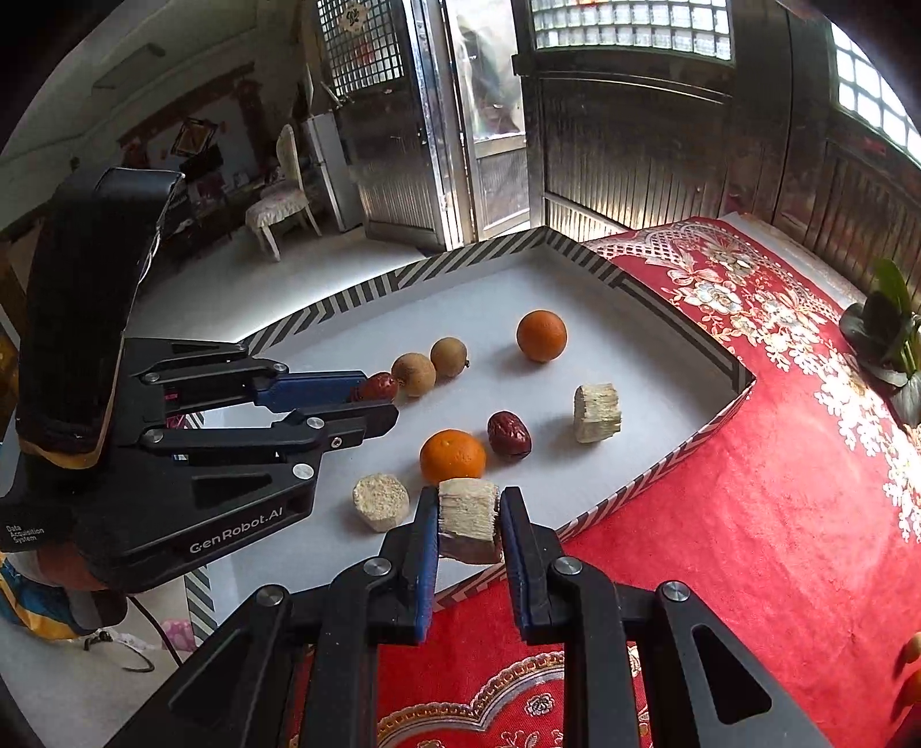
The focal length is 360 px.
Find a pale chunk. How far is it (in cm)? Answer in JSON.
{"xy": [467, 518], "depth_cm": 10.4}
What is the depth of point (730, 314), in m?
0.24
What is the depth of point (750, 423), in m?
0.18
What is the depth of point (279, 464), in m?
0.10
